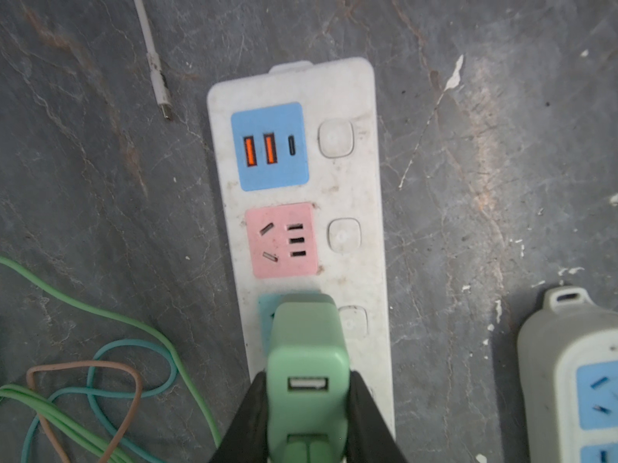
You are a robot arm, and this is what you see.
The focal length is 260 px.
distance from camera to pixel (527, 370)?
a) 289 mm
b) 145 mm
b)
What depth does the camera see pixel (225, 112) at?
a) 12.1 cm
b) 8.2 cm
a)
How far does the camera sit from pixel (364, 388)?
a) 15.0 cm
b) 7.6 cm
b)
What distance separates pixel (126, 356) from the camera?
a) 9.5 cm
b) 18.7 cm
b)
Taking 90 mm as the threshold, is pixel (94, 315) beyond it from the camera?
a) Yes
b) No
a)
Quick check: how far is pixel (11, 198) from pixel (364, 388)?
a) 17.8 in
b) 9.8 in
b)
